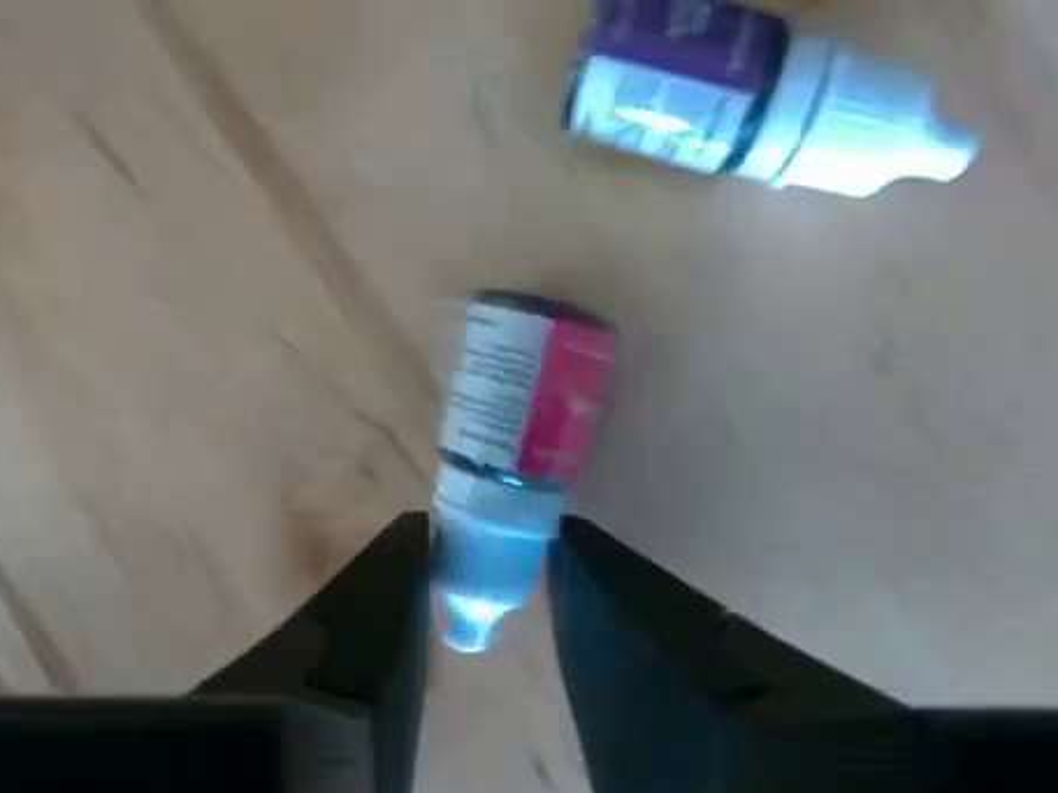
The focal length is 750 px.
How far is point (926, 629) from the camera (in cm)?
10.4
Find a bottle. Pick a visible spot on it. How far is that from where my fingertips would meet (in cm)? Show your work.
Where the fingertips would meet: at (503, 555), depth ~ 11.0 cm
Bottle: at (725, 93), depth ~ 8.5 cm
Ahead = object depth - fingertip depth = 8.5 - 11.0 = -2.5 cm
Right of the fingertips ~ 2.3 cm
Down from the fingertips ~ -5.7 cm
Distance = sqrt(ahead**2 + right**2 + down**2) = sqrt((-2.5)**2 + 2.3**2 + (-5.7)**2) = 6.6 cm
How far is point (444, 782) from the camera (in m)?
0.12
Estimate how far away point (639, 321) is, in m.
0.11
